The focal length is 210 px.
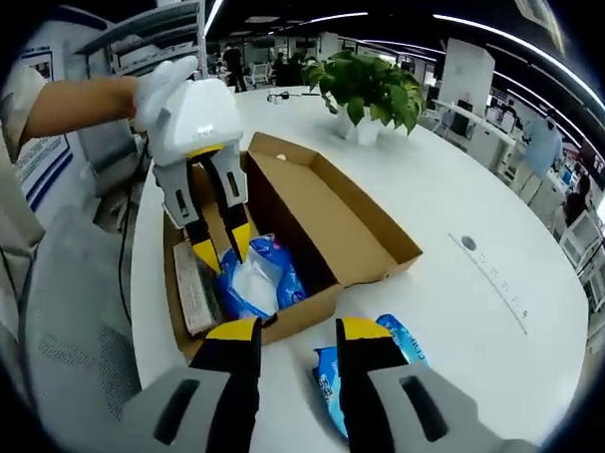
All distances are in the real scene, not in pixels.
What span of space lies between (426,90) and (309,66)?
5.35m

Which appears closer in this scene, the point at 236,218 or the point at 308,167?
the point at 236,218

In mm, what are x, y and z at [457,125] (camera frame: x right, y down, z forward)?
(3343, -2152, 3196)

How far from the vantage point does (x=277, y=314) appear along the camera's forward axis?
6.19 inches

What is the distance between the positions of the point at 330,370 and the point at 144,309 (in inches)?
10.39

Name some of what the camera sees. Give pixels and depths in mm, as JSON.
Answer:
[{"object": "box", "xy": [327, 231], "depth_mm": 248}, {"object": "wet-wipe pack", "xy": [330, 383], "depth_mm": 151}]

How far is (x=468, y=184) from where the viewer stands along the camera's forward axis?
1.625 feet

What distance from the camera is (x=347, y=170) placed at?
1.577 feet

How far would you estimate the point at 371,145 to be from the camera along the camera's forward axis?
0.60m

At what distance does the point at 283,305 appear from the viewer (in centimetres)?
20.1

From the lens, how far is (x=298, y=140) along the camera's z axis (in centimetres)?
59.8

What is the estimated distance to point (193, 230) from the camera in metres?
0.18

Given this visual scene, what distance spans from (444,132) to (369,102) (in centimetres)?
390.1

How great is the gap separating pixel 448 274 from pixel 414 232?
10.2cm

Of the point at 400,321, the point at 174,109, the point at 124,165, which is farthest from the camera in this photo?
the point at 124,165

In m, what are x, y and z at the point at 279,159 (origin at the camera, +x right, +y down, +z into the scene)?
(-0.044, -0.130, 0.393)

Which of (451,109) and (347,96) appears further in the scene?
(451,109)

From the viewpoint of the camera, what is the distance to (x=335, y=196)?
0.37 metres
